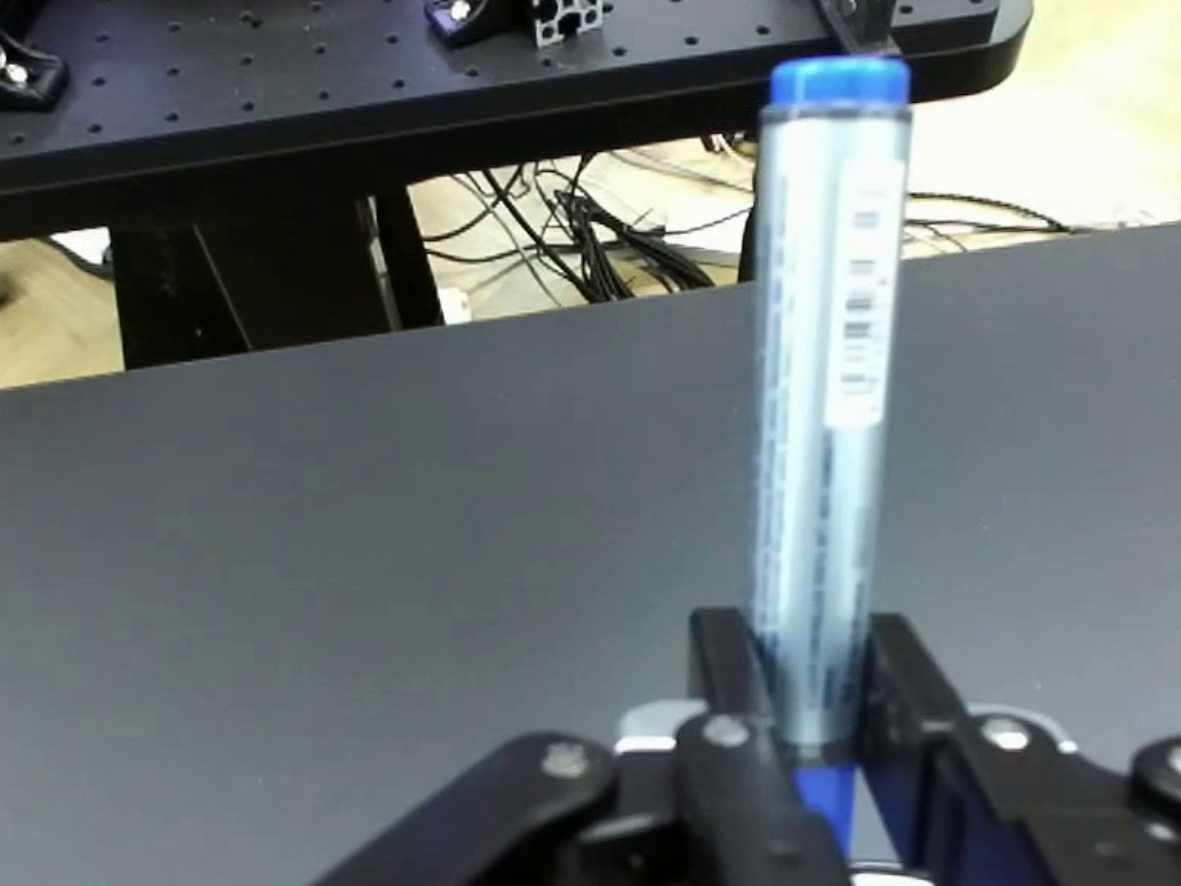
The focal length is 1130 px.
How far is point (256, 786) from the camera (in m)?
0.339
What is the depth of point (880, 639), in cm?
15.8
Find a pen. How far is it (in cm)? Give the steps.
Position in the image: (829, 383)
Endpoints: (757, 444), (884, 451)
Apparent size = √((884 - 757)² + (451 - 444)²) = 127 px
True size ≈ 1.7 cm
Depth = focal length × true size / apparent size = 1130 × 1.7 / 127 = 15.1 cm
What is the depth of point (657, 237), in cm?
144.3
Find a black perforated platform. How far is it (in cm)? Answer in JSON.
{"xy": [228, 77], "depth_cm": 45.9}
